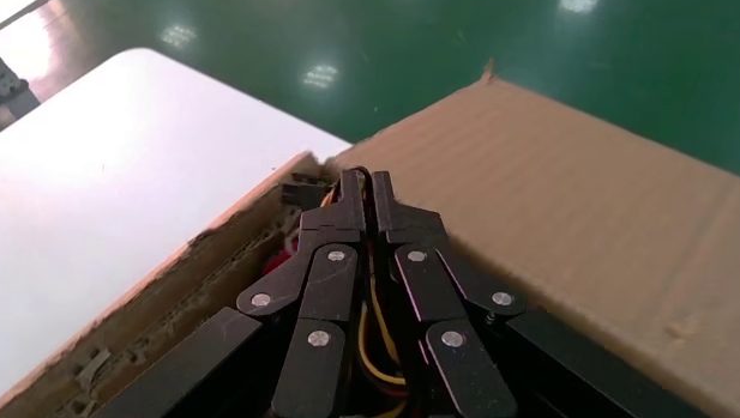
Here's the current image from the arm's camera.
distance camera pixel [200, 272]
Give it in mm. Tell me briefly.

It's about 211 mm away.

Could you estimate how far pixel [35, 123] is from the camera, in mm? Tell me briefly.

Roughly 690 mm.

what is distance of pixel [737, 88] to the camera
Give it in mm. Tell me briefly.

About 1547 mm.

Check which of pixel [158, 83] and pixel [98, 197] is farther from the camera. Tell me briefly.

Pixel [158, 83] lies farther out.

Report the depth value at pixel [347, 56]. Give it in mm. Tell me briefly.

Around 1807 mm.

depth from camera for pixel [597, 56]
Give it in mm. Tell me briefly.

It's about 1680 mm away.

